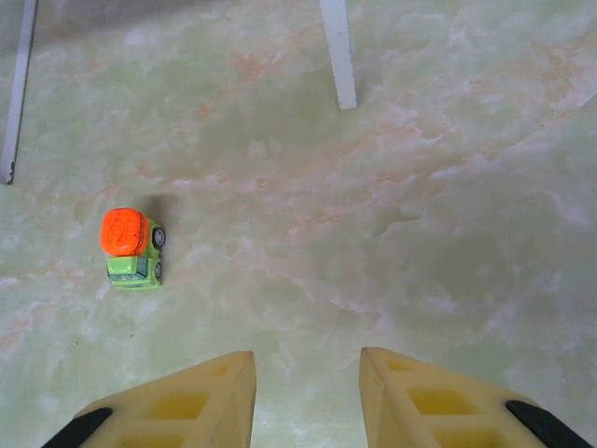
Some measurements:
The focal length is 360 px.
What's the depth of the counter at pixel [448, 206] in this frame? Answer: around 22.0 cm
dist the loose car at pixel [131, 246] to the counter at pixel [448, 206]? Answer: around 19.4 cm
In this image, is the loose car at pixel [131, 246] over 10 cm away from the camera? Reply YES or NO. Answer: YES
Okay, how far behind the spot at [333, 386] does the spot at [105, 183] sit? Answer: around 6.8 cm
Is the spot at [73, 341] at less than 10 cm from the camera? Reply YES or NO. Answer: NO
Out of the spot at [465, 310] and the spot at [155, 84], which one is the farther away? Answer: the spot at [155, 84]
